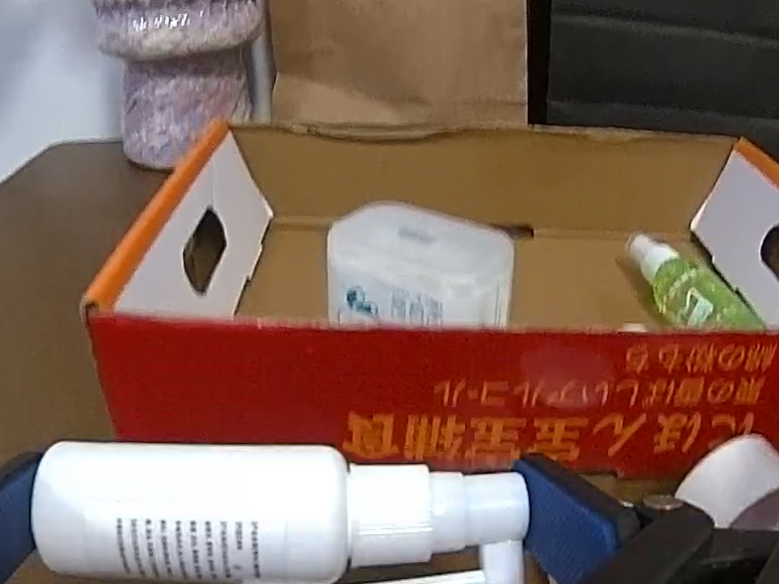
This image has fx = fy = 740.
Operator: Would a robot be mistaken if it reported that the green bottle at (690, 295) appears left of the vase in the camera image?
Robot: Yes.
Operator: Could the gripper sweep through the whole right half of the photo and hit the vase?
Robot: No.
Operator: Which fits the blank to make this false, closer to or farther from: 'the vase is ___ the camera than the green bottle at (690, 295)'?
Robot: Closer to.
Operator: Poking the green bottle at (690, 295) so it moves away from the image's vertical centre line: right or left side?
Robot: Left.
